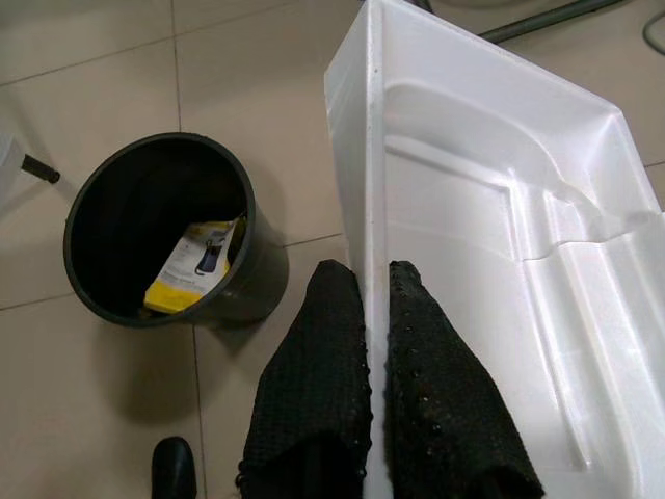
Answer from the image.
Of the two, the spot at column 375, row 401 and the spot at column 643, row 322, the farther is the spot at column 643, row 322.
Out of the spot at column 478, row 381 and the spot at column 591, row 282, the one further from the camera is the spot at column 591, row 282.
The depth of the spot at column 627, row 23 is 31.1 inches.
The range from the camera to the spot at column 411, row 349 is 2.5 inches.
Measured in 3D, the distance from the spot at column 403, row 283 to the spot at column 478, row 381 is 0.8 inches.
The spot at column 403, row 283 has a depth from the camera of 3.0 inches.
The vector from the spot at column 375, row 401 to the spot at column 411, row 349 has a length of 0.5 inches.
